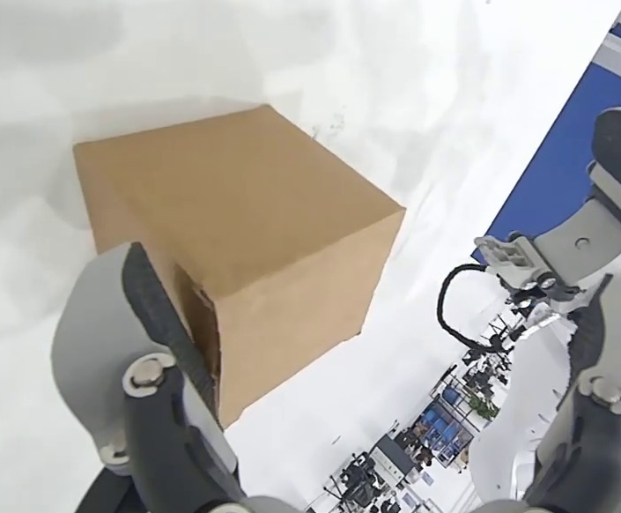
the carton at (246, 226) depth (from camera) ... 5.2 in
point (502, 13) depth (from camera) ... 10.3 in
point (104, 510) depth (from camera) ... 3.4 in
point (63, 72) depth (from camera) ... 5.3 in
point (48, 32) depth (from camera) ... 4.9 in
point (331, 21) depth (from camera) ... 7.1 in
